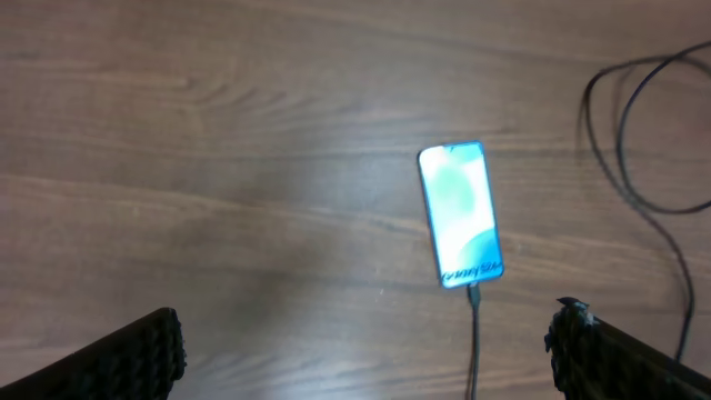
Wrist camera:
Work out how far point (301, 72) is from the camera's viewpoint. about 15.5 in
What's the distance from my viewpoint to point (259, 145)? about 15.2 in
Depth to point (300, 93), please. about 15.4 in
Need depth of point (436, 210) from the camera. about 15.9 in
